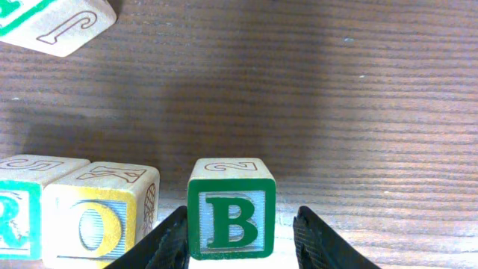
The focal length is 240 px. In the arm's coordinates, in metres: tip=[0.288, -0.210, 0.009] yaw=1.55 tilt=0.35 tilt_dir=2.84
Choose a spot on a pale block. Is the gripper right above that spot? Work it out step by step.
Pale block: at (48, 26)
Spot straight below the gripper: (238, 220)
Gap right in the picture ≈ -0.061 m
Gap up in the picture ≈ 0.070 m
Picture right, in the arm's axes = (cos(yaw), sin(yaw)) = (cos(1.55), sin(1.55)) = (0.021, 1.000)
Picture up, in the arm's axes = (-sin(yaw), cos(yaw)) = (-1.000, 0.021)
Move = gap right × picture right + gap up × picture up = -0.061 × (0.021, 1.000) + 0.070 × (-1.000, 0.021) = (-0.071, -0.060) m
Target = tip + move = (0.288, -0.210) + (-0.071, -0.060) = (0.217, -0.270) m
Length of the move = √((-0.071)² + (-0.060)²) = 0.093 m
Lined up (within 0.02 m)? 0.093 ≥ 0.02, so no
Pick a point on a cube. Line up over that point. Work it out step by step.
Cube: at (100, 202)
Spot straight below the gripper: (238, 220)
Gap right in the picture ≈ -0.046 m
Gap up in the picture ≈ 0.013 m
Picture right, in the arm's axes = (cos(yaw), sin(yaw)) = (cos(1.55), sin(1.55)) = (0.021, 1.000)
Picture up, in the arm's axes = (-sin(yaw), cos(yaw)) = (-1.000, 0.021)
Move = gap right × picture right + gap up × picture up = -0.046 × (0.021, 1.000) + 0.013 × (-1.000, 0.021) = (-0.014, -0.046) m
Target = tip + move = (0.288, -0.210) + (-0.014, -0.046) = (0.274, -0.256) m
Length of the move = √((-0.014)² + (-0.046)²) = 0.048 m
Lined up already (within 0.02 m)? 0.048 ≥ 0.02, so no
